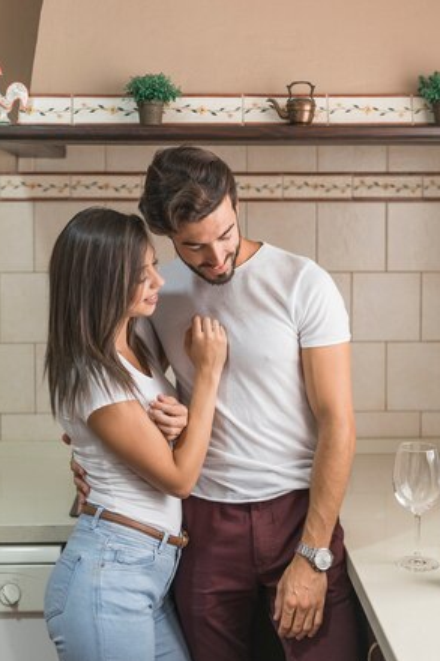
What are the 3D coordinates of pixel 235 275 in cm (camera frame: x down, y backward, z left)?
(-10, -216, -3)

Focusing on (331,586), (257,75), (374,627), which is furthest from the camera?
(257,75)

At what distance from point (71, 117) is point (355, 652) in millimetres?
1359

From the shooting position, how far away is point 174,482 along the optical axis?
6.54 ft

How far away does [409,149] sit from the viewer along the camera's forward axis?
3.02 meters

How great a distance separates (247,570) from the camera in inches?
85.6

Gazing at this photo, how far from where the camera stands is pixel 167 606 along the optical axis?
220cm

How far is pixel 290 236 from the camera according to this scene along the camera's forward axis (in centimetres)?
304

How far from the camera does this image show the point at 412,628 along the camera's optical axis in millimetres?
1670

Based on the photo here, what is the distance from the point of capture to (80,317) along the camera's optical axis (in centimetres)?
196

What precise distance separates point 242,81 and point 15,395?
106 cm

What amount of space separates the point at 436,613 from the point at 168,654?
619mm

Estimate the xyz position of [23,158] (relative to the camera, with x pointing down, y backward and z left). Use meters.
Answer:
(-0.46, -3.02, 0.52)

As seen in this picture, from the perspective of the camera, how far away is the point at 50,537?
7.80ft

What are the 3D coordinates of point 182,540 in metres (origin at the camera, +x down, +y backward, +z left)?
(0.39, -2.11, 0.07)

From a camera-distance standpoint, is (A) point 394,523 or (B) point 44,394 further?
(B) point 44,394

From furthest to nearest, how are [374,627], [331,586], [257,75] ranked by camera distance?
[257,75] > [331,586] > [374,627]

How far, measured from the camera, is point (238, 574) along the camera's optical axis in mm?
2177

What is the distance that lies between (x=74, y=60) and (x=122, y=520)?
3.81ft

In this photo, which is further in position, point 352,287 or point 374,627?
point 352,287

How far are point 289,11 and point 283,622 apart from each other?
54.9 inches

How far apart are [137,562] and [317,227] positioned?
1.29 metres

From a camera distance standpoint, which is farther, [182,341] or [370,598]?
[182,341]
